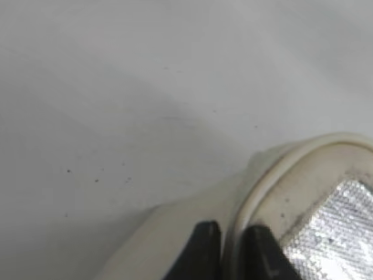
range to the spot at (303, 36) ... 10.8 inches
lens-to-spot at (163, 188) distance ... 9.0 inches
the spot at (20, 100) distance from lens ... 8.6 inches
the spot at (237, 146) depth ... 9.7 inches
